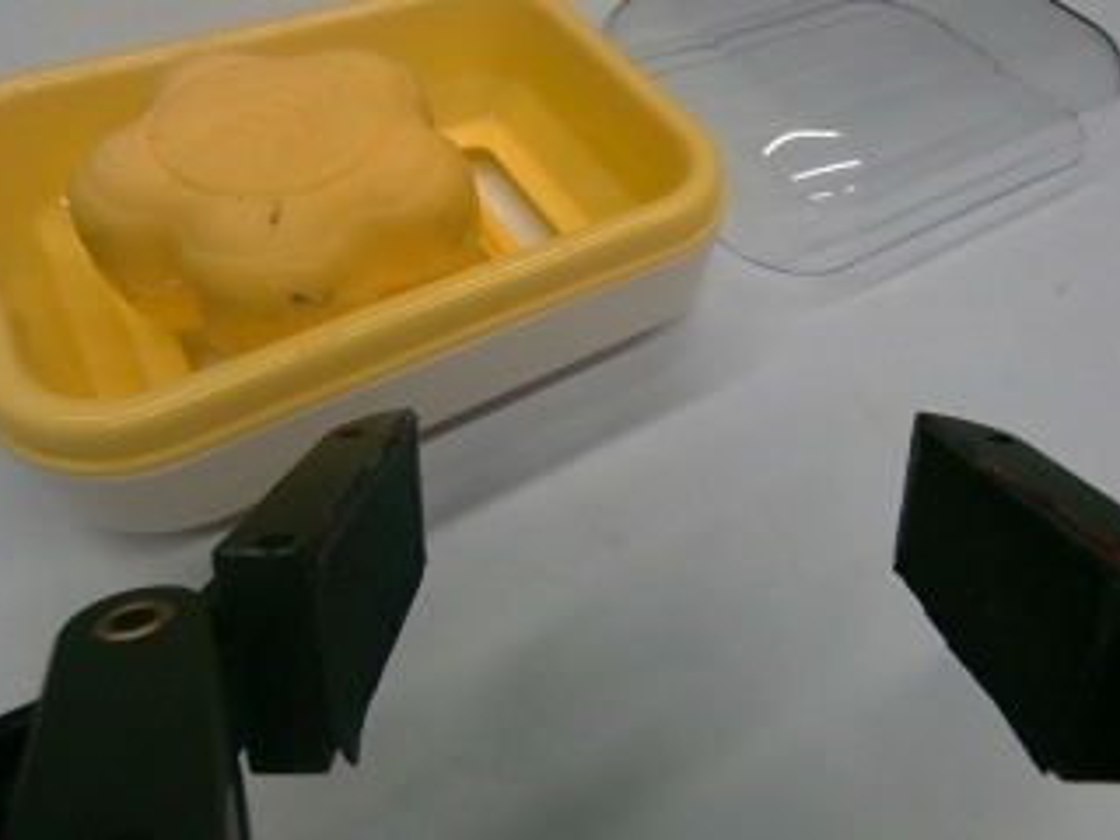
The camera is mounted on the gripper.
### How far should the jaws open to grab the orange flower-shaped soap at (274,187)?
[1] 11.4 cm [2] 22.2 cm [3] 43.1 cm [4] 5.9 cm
4

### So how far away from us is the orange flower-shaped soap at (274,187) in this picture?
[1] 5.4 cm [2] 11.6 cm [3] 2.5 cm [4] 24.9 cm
2

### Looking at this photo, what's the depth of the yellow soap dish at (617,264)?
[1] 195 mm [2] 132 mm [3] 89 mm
2

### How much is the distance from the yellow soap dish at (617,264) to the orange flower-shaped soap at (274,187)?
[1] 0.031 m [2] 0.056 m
2

